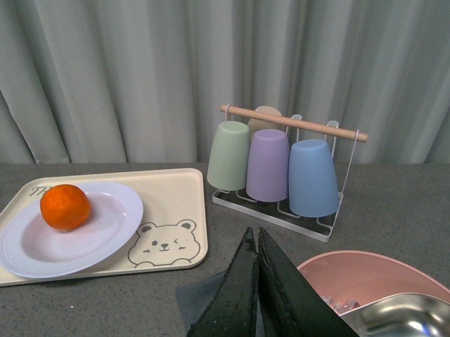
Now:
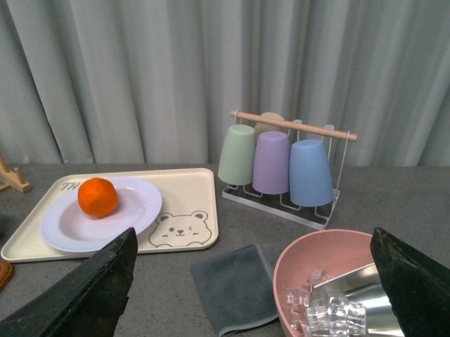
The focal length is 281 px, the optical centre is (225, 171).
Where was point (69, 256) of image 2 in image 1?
[32, 281]
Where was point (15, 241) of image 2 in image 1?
out of view
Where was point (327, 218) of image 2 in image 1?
[330, 227]
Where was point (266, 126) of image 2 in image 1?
[262, 123]
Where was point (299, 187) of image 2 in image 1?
[300, 194]
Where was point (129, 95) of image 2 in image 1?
[105, 86]
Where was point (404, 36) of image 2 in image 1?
[418, 17]
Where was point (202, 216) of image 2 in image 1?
[189, 226]
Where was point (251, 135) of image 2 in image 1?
[244, 133]
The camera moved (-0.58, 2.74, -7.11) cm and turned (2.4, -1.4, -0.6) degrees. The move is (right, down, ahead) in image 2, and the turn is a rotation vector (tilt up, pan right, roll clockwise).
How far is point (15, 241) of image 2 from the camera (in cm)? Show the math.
Same point in image 1: out of view, so can't triangulate
Depth ~ 51.8 cm
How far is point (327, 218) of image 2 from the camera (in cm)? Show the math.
Same point in image 1: (330, 227)
Lens distortion: small
With the camera's turn undone = (330, 227) rotated by (-2.4, 1.4, 0.6) degrees = (338, 241)
Shift in y = 241 - 218 = 23 px
Pixels from centre = 241 - 171 = 70 px
Depth = (focal length * move down - pixels from centre * move ahead) / shift = (281 * 2.74 - 70 * (-7.11)) / 23 = (769.94 - (-497.7)) / 23 = 1267.64 / 23 = 55.1 cm
